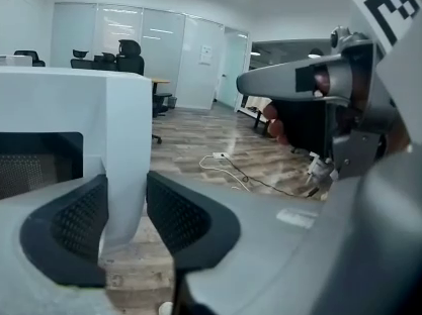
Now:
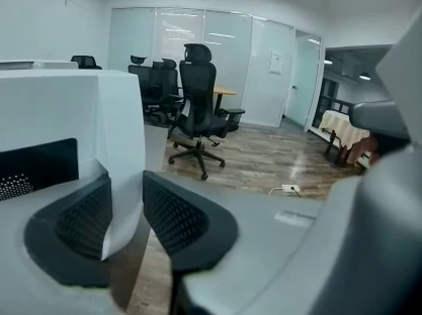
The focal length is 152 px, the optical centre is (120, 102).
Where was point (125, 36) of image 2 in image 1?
[67, 31]
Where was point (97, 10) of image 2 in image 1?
[40, 4]
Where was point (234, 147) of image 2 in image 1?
[169, 127]
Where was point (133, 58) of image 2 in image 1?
[75, 52]
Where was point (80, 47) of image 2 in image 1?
[22, 42]
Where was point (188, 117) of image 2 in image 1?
hidden
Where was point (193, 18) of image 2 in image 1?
[133, 15]
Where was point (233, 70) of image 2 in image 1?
[168, 61]
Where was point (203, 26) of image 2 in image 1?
[141, 23]
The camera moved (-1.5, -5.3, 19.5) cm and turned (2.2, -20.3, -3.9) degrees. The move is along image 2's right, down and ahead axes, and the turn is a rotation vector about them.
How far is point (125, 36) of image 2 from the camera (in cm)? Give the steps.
In image 1: (67, 31)
Lens distortion: too large to triangulate
Depth by eye ≈ 344.5 cm
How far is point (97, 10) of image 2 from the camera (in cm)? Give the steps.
In image 1: (40, 4)
Lens distortion: too large to triangulate
Depth by eye ≈ 323.8 cm
